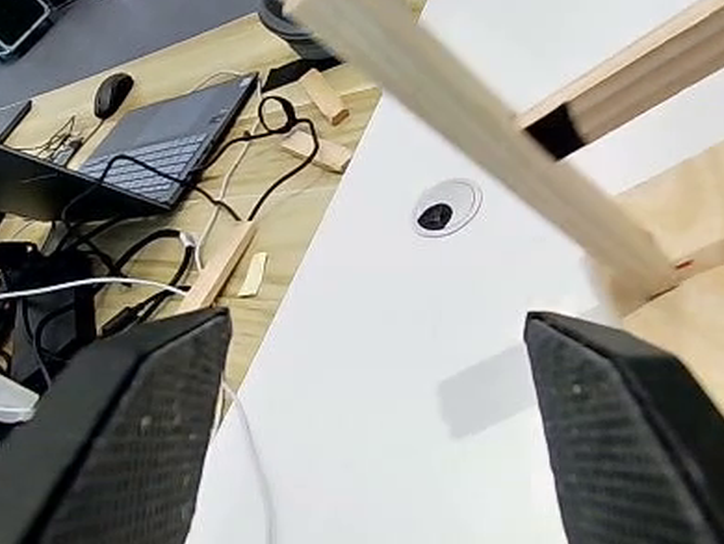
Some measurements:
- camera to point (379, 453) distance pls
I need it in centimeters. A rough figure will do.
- About 31 centimeters from the camera.
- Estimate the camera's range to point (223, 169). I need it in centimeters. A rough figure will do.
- Close to 61 centimeters.
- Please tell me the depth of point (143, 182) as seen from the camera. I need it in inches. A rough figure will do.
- Maybe 26 inches.
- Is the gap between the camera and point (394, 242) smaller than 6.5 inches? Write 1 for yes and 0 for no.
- 0
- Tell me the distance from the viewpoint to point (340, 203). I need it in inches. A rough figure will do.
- Depth: 18 inches.
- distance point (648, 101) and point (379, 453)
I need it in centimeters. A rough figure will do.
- Somewhere around 22 centimeters.
